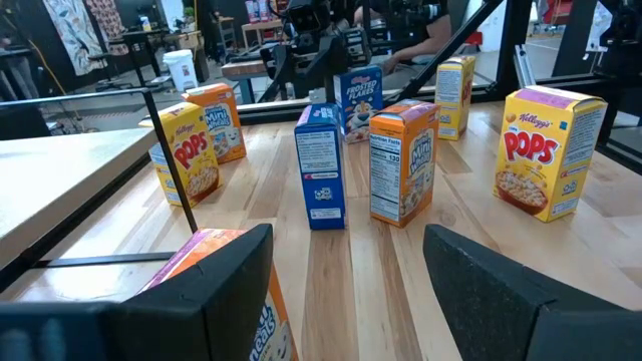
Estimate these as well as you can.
Input: Which side of the photo is the orange box near (213, 96) on, right or left?
Options: left | right
Output: left
Input: The yellow cereal box near (554, 116) sits toward which compass direction, east or west, if this photo was taken with the camera level and looking north?
Options: west | east
Output: east
